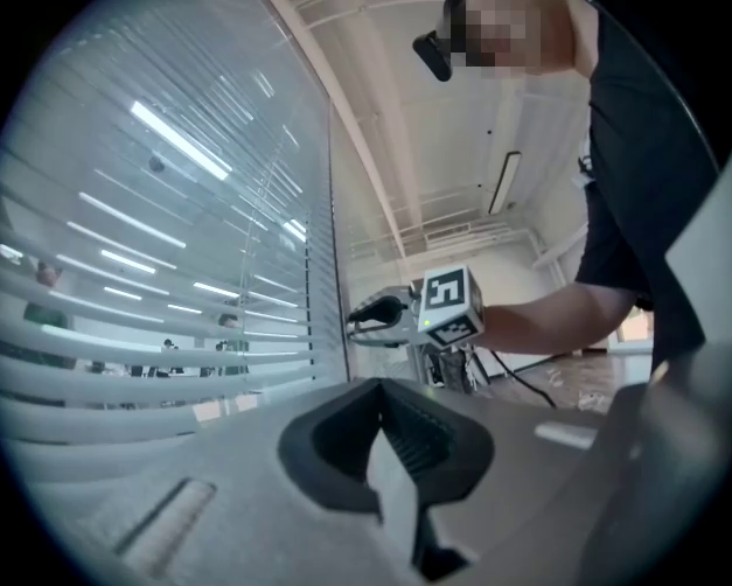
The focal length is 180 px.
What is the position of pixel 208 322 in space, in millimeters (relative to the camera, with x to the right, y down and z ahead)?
(-131, 25, 119)

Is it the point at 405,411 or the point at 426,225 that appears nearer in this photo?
the point at 405,411

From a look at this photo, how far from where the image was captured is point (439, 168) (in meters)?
2.263

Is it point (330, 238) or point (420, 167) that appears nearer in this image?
point (330, 238)

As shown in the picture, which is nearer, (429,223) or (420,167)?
(420,167)

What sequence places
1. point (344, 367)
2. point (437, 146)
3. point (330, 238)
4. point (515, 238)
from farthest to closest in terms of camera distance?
point (515, 238) > point (437, 146) > point (330, 238) > point (344, 367)

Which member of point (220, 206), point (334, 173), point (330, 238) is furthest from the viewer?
point (334, 173)

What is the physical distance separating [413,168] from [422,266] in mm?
1836

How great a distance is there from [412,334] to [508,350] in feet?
0.558

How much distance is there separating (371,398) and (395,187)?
3.135 m

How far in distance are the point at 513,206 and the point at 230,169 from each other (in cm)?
417.2

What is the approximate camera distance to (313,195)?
1.087ft

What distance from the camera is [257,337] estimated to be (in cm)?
16.6

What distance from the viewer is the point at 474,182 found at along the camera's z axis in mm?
2426

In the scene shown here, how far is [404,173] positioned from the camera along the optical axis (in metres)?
2.366

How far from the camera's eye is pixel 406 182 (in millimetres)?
2523

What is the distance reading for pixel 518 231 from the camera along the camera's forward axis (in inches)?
106.65

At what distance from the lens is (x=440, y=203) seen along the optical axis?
2.911 m

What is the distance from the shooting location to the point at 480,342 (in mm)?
233

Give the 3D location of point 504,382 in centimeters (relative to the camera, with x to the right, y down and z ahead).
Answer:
(234.0, 152.8, 233.2)

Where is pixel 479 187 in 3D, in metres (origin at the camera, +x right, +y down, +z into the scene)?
(1.986, -1.866, 2.500)

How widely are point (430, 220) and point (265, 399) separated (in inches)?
148.89

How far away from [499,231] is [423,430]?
158.59 inches
